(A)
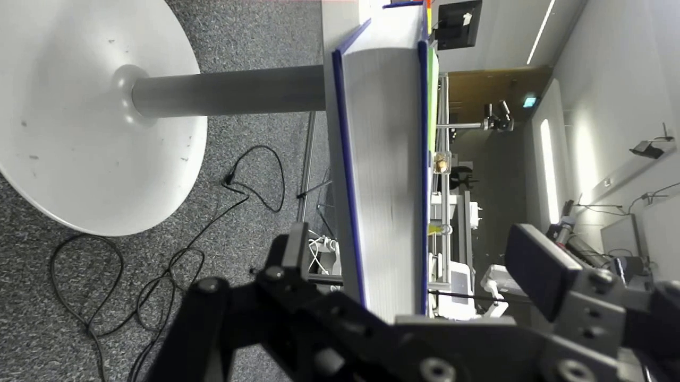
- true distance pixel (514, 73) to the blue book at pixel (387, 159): 5.34m
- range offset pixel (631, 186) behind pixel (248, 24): 1.81m
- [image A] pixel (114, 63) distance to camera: 0.79m
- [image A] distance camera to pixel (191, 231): 1.12m
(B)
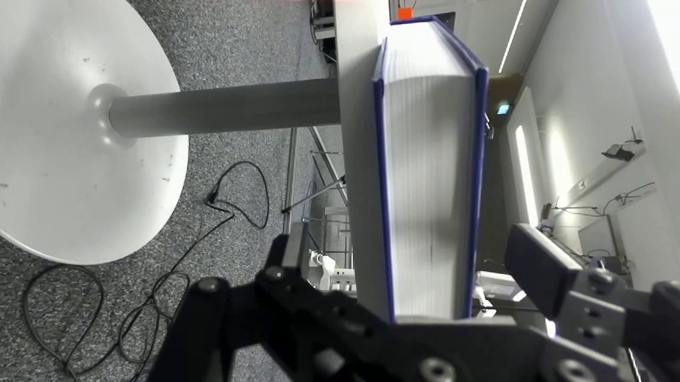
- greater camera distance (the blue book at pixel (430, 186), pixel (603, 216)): Pixel (603, 216)
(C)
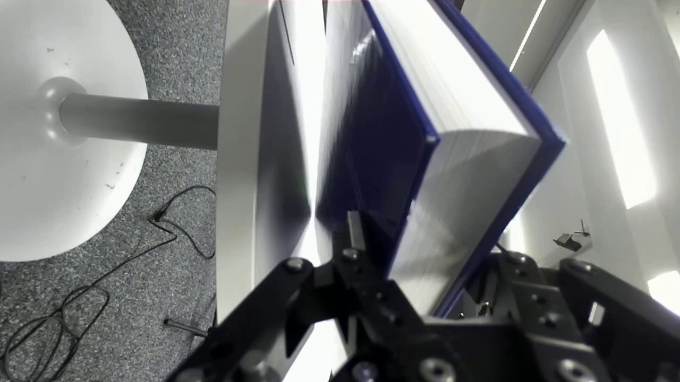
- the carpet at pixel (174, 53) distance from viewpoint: 1.24m
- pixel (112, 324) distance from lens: 1.06m
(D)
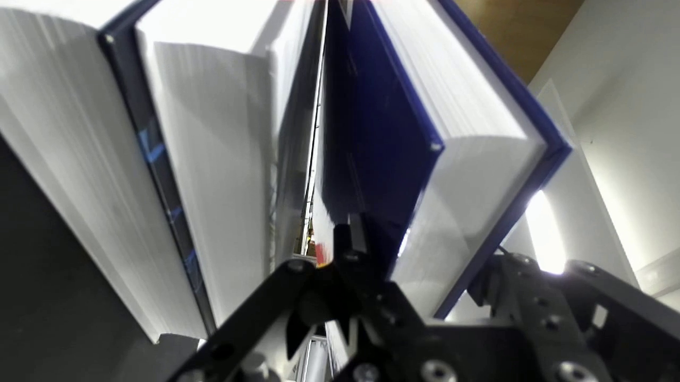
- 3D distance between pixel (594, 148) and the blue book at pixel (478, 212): 2.85m
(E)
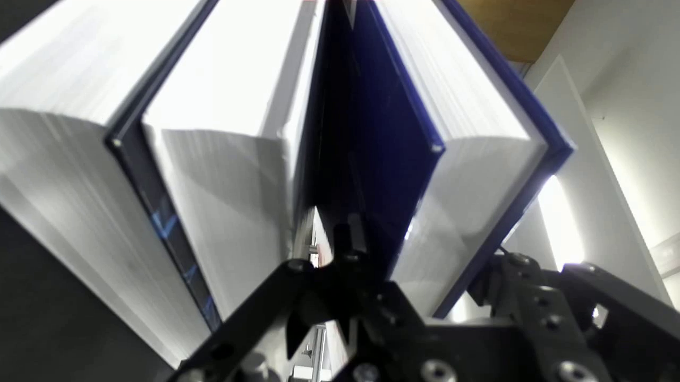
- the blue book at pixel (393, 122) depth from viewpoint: 0.11m
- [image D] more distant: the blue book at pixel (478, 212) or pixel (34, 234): Pixel (34, 234)
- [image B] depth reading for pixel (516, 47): 4.80m
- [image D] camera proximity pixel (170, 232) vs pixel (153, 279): Pixel (170, 232)
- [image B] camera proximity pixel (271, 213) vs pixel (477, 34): Pixel (271, 213)
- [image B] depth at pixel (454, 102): 0.12m
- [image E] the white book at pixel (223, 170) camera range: 0.11m
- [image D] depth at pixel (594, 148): 2.46m
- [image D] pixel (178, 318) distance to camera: 0.23m
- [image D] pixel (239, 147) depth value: 0.12m
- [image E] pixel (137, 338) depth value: 0.22m
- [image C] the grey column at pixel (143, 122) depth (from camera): 0.75m
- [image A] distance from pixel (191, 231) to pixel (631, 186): 3.60m
